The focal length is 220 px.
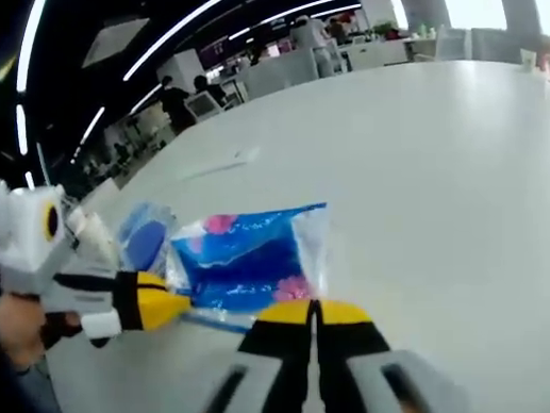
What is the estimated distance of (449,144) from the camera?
0.184 m

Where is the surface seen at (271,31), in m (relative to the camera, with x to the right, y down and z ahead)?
(-0.155, -2.389, 2.384)

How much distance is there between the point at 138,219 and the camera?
0.341 meters

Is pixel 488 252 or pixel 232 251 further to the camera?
pixel 232 251

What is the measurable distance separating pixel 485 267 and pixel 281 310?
4.98 inches

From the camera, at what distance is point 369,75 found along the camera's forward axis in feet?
1.849

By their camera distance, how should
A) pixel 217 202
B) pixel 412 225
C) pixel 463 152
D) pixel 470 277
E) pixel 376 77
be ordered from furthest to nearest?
1. pixel 376 77
2. pixel 217 202
3. pixel 463 152
4. pixel 412 225
5. pixel 470 277

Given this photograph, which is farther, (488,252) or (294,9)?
(294,9)

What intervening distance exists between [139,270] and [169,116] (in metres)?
3.762

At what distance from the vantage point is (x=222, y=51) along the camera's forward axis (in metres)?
2.778

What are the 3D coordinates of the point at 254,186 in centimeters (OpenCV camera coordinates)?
(-2.6, -2.5, 28.3)

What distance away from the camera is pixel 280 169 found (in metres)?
0.289

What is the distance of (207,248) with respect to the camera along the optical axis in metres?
0.179

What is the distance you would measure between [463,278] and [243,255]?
5.91 inches

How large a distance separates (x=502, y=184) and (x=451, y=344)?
0.482 feet

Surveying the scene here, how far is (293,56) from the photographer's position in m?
0.983

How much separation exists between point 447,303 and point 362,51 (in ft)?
9.564

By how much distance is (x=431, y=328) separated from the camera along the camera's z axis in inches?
3.36

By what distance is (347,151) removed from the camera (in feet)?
0.836

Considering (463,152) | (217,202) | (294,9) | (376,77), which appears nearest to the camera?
(463,152)

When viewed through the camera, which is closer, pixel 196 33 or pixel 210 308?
pixel 210 308

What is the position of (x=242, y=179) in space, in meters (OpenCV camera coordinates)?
(-0.047, -0.038, 0.315)

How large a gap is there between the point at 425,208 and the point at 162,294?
218mm
